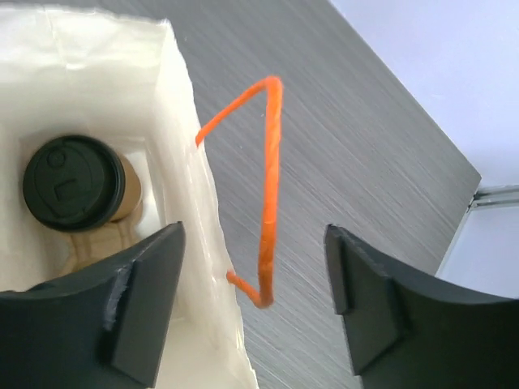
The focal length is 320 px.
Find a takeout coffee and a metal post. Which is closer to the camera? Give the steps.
Takeout coffee: at (74, 182), depth ≈ 27.2 cm
Metal post: at (495, 194), depth ≈ 65.1 cm
Depths: 27.2 < 65.1
Answer: takeout coffee
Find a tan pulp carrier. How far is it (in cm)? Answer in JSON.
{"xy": [96, 245], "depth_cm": 36.9}
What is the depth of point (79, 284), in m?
0.075
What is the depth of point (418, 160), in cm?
59.6
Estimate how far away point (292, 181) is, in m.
0.488
